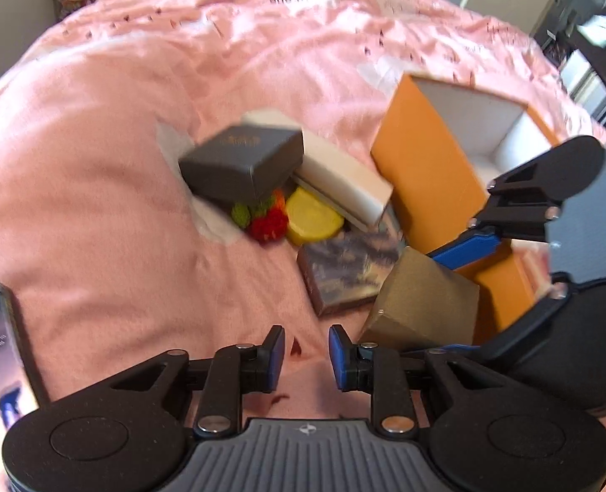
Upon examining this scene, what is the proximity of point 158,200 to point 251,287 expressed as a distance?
0.087 meters

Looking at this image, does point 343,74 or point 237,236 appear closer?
point 237,236

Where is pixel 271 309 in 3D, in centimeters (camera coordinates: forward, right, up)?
(21.7, -2.2, -4.5)

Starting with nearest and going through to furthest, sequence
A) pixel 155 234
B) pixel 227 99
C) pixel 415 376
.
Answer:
pixel 415 376
pixel 155 234
pixel 227 99

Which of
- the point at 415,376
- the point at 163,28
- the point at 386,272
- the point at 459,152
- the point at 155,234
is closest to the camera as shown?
the point at 415,376

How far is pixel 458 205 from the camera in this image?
0.709 ft

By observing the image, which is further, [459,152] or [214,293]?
[459,152]

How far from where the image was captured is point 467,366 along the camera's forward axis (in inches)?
3.10

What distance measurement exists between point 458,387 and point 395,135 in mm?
272

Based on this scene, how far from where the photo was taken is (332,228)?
0.270m

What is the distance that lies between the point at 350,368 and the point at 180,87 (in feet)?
0.972

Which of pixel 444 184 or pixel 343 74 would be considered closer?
pixel 444 184

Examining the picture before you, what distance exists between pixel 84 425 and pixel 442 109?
1.245 ft

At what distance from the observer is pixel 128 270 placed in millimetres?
124

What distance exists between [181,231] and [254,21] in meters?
0.438

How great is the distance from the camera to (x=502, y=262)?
176 mm

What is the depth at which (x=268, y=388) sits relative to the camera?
100 millimetres

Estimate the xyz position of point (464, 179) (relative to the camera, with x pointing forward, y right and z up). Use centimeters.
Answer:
(20.5, 11.8, 5.0)

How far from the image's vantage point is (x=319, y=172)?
26.5 centimetres

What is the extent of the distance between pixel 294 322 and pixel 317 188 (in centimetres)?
12.2

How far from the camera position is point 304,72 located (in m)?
0.367

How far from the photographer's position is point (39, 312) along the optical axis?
0.088 m

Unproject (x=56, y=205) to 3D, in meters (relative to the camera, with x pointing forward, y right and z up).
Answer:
(0.111, -0.115, 0.020)
